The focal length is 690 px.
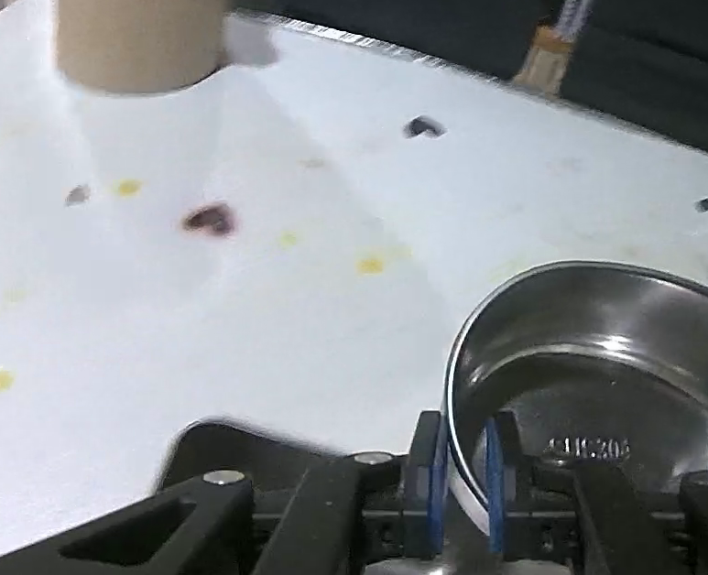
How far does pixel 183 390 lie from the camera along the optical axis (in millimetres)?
335

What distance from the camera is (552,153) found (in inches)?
21.52

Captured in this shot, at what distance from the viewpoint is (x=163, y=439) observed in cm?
31.4

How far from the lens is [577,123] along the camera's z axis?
593 mm

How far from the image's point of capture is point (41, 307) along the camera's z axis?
1.155 feet

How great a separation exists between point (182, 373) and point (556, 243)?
10.66 inches

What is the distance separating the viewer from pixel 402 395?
35.5cm

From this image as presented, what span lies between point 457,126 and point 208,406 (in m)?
0.326

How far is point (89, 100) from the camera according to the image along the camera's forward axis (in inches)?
19.23

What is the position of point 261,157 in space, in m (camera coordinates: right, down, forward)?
(-0.066, -0.090, 0.474)

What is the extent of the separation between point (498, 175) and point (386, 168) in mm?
89

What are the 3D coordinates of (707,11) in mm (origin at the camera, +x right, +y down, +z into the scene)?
(479, -388, 803)

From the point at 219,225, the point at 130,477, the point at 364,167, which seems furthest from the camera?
the point at 364,167

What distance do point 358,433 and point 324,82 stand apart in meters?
0.330

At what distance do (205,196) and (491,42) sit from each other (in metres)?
0.646

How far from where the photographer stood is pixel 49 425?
30.6 centimetres

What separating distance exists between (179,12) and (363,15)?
54.8 cm

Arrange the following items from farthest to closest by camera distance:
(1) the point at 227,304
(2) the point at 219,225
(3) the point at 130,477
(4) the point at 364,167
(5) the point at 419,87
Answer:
(5) the point at 419,87 > (4) the point at 364,167 > (2) the point at 219,225 > (1) the point at 227,304 > (3) the point at 130,477

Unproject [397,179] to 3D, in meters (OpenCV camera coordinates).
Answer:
(0.030, -0.076, 0.483)

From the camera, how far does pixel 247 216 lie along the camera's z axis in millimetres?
430

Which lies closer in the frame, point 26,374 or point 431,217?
point 26,374

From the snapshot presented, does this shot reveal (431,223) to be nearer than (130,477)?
No

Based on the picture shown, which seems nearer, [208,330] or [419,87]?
[208,330]
